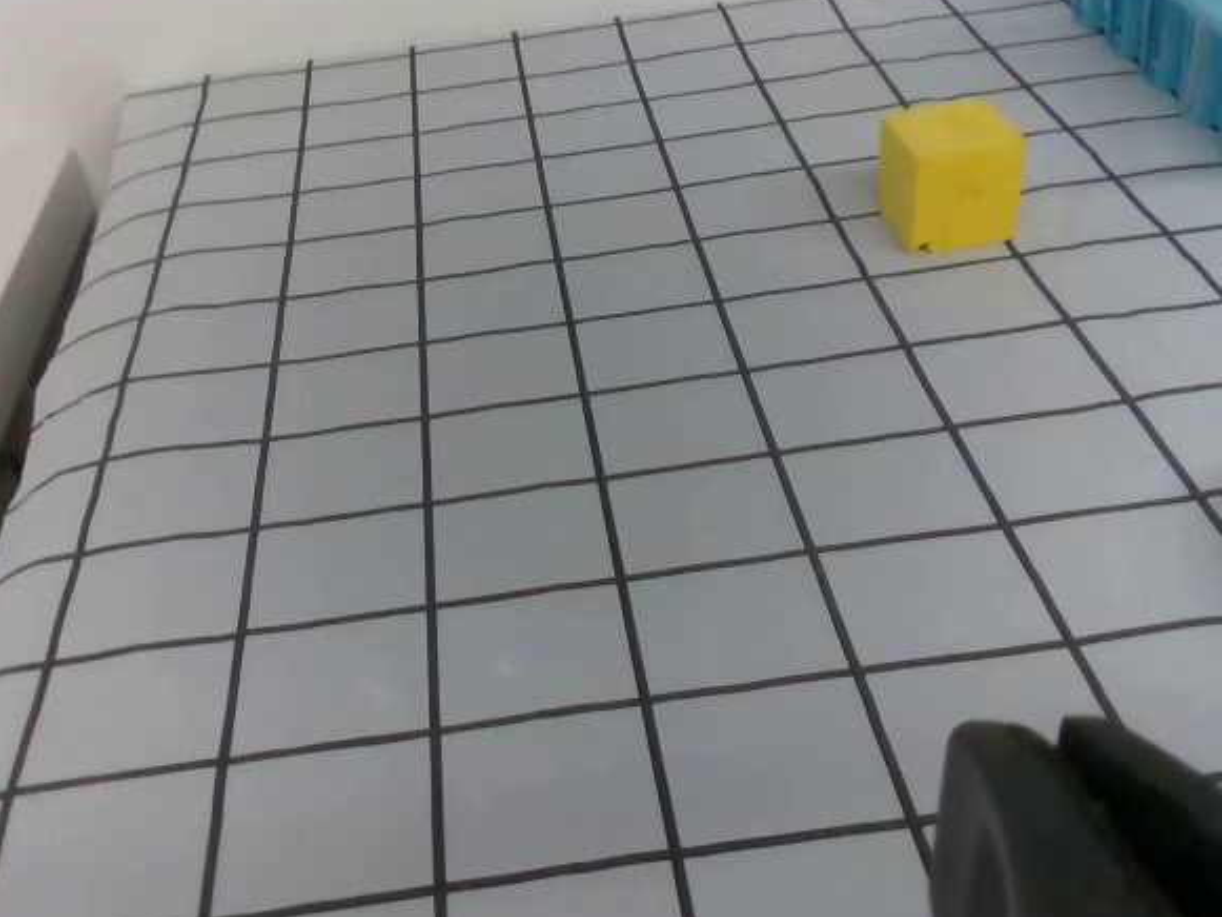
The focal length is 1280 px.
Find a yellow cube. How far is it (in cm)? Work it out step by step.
Pixel: (951, 171)
Edge pixels: (951, 102), (951, 249)
Size in pixels = 249 - 102 = 147 px
Physical size ~ 5.3 cm
Distance = focal length * physical size / size in pixels = 1280 * 5.3 / 147 = 46.1 cm
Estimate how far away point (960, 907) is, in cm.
10.8
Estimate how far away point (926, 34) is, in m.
0.599
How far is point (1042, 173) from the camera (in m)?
0.486
